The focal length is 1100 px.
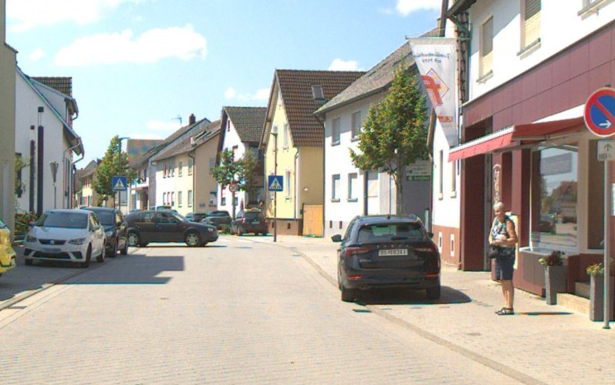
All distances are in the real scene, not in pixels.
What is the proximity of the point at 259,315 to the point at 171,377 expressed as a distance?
21.0 ft

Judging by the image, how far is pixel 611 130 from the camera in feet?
48.4

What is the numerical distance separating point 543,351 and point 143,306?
7035 mm

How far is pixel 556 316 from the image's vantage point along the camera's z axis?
16184 mm

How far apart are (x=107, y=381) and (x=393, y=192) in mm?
40331

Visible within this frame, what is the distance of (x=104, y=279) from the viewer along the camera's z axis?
947 inches

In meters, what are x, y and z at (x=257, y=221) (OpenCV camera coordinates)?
(-2.99, 1.67, 65.95)

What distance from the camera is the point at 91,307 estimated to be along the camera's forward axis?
17200mm

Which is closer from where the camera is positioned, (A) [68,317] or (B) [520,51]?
(A) [68,317]

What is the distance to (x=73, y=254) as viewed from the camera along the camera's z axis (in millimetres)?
27968

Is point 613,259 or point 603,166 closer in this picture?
point 613,259

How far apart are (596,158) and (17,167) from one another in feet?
94.5

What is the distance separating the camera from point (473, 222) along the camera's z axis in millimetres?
28546

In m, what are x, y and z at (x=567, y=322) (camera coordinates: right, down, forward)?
(3.53, 1.69, 15.39)

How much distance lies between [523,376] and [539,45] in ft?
38.7

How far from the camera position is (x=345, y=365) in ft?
35.8

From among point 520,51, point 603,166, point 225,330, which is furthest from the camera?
point 520,51

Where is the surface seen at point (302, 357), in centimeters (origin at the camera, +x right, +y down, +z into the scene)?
(-5, 163, 1140)

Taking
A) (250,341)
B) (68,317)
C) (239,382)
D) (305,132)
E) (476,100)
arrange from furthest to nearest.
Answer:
1. (305,132)
2. (476,100)
3. (68,317)
4. (250,341)
5. (239,382)

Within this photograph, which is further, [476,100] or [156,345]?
[476,100]

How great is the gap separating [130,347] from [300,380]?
283 cm

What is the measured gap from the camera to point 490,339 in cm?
1370

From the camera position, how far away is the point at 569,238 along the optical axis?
19061mm
